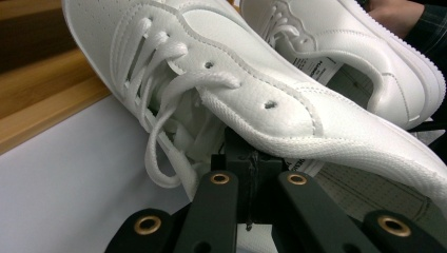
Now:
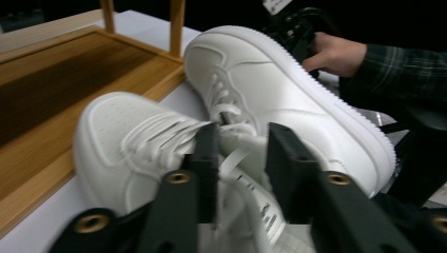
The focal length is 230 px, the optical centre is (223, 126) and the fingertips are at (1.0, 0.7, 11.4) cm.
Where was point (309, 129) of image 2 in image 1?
[365, 47]
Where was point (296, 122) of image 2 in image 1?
[354, 41]
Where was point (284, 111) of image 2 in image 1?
[342, 31]
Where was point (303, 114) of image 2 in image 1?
[360, 35]
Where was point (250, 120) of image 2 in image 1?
[308, 39]
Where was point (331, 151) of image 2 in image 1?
[384, 65]
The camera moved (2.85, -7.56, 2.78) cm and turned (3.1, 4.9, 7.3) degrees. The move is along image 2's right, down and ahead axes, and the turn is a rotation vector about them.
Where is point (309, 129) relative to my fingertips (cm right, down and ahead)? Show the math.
Same point in image 1: (365, 47)
Lens distortion: small
With the camera's turn undone = (365, 47) rotated by (-3.1, -4.9, -7.3) degrees = (327, 49)
Disparity in y = 49 - 129 = -80 px
Pixels from centre = 49 - 126 = -77 px
Depth = (focal length * move down - pixels from centre * move ahead) / disparity = (230 * (-7.56) - (-77) * 2.78) / (-80) = (-1738.8 - (-214.06)) / (-80) = -1524.74 / (-80) = 19.1 cm
Right of the camera = (x - centre x) * depth / focal length = (309 - 223) * 19.1 / 230 = 7.1 cm
Down from the camera = (y - centre y) * depth / focal length = (129 - 126) * 19.1 / 230 = 0.2 cm
From the fingertips = (right, down, depth) - fingertips = (7.1, 0.2, 19.1) - (1.0, 0.7, 11.4) = (6.1, -0.5, 7.7) cm
Between the fingers? no
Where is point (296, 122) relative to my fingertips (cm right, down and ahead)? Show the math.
Same point in image 1: (354, 41)
Lens distortion: small
With the camera's turn undone = (354, 41) rotated by (-3.1, -4.9, -7.3) degrees = (317, 44)
Disparity in y = 44 - 122 = -78 px
Pixels from centre = 44 - 126 = -82 px
Depth = (focal length * move down - pixels from centre * move ahead) / disparity = (230 * (-7.56) - (-82) * 2.78) / (-78) = (-1738.8 - (-227.96)) / (-78) = -1510.84 / (-78) = 19.4 cm
Right of the camera = (x - centre x) * depth / focal length = (296 - 223) * 19.4 / 230 = 6.2 cm
Down from the camera = (y - centre y) * depth / focal length = (122 - 126) * 19.4 / 230 = -0.3 cm
From the fingertips = (right, down, depth) - fingertips = (6.2, -0.3, 19.4) - (1.0, 0.7, 11.4) = (5.2, -1.0, 8.0) cm
Between the fingers? no
